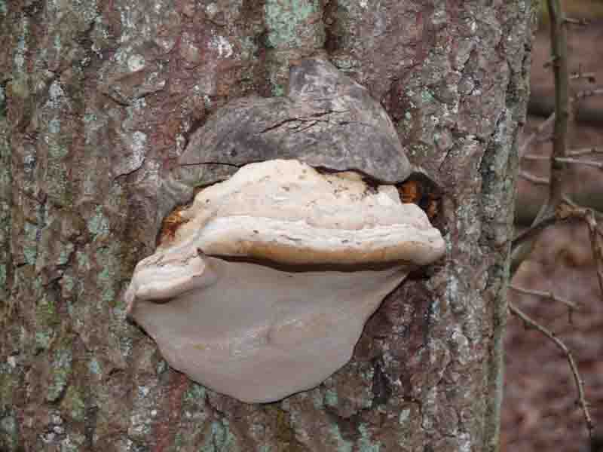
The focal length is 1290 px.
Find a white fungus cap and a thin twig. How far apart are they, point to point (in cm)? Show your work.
White fungus cap: pixel (277, 277), depth: about 68.3 cm
Thin twig: pixel (569, 360), depth: about 102.6 cm
Gap in the image plane: about 23.9 cm
Depth gap = 102.6 - 68.3 = 34.3 cm
Total distance = sqrt(gap in the image plane^2 + depth gap^2) = sqrt(23.9^2 + 34.3^2) = 41.8 cm
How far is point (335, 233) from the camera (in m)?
0.66
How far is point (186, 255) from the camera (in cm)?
68.6
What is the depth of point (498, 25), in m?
0.76
